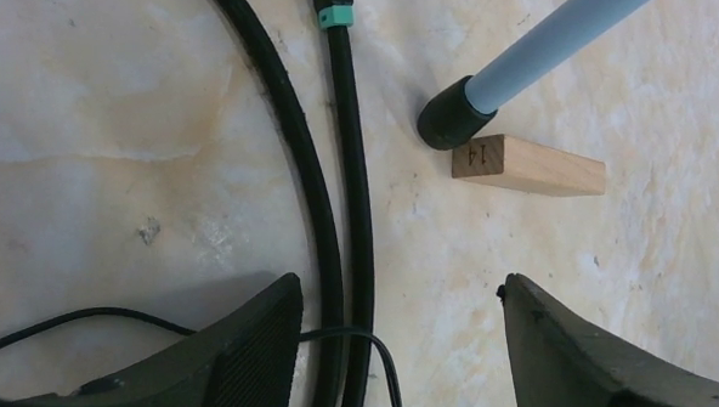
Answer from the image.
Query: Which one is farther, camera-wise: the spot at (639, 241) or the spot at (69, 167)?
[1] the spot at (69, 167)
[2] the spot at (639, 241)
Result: [2] the spot at (639, 241)
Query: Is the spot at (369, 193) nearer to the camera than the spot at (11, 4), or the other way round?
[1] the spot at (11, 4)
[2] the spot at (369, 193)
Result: [1] the spot at (11, 4)
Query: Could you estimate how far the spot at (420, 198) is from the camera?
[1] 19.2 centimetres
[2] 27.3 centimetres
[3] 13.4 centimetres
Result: [1] 19.2 centimetres
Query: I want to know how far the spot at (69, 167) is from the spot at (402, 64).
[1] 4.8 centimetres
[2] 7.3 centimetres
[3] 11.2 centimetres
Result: [3] 11.2 centimetres
